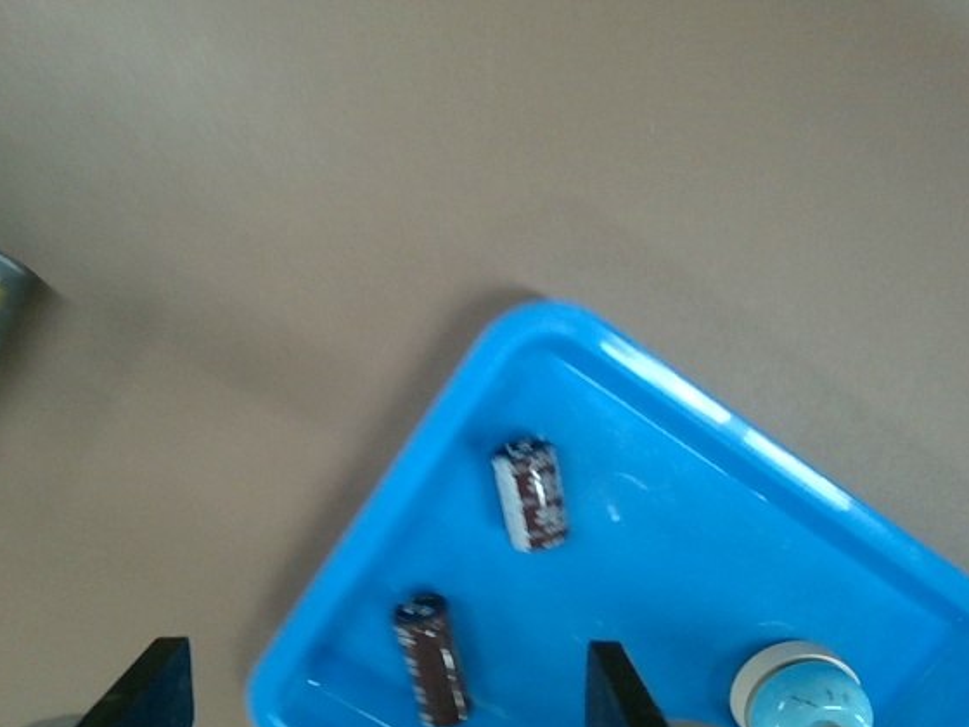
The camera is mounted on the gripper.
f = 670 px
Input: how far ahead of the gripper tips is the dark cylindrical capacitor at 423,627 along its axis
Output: roughly 15 cm
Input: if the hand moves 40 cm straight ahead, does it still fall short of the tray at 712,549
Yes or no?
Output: no
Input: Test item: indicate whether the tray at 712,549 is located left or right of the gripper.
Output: right
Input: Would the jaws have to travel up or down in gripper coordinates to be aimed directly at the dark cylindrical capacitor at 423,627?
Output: down
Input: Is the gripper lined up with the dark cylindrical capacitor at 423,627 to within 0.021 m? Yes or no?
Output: no
